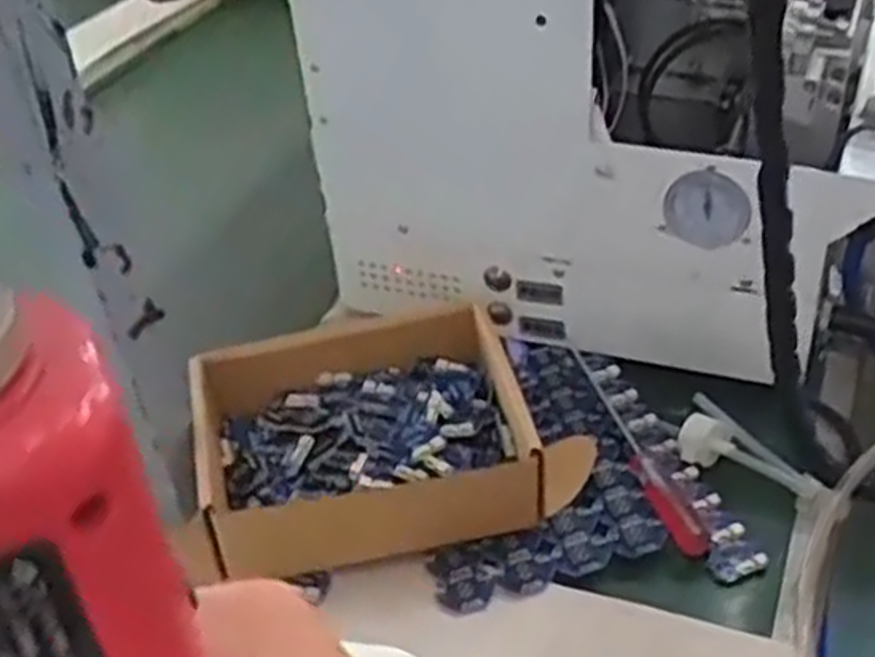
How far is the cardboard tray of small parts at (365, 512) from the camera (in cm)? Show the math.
Edge pixels: (174, 531), (596, 454)
Actual size: about 22.8 cm
Apparent size = sqrt((596 - 174)^2 + (531 - 454)^2) = 429 px
Focal length: about 1050 px
Depth = focal length * actual size / apparent size = 1050 * 22.8 / 429 = 55.8 cm
